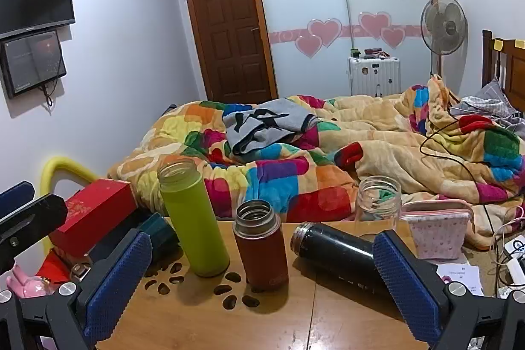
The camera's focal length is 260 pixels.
the brown cup at (257,230) how wide
Answer in centimetres. Format: JSON
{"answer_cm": 5.7}
Any idea how far the red box at (103,203) is from the colourful blanket at (307,163) (centimetres)? Format: JSON
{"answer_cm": 57.6}
When you look at this photo, can you tell me which of the two, the green bottle at (181,184) or the colourful blanket at (307,163), is positioned farther away from the camera that took it? Format: JSON
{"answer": "colourful blanket"}
Is it the brown cup at (257,230) or the red box at (103,203) that's closer to the camera? Format: JSON
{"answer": "brown cup"}
How far is the green bottle at (181,184) located from the brown cup at (257,230) (centimetres)? Format: JSON
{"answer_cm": 10.9}
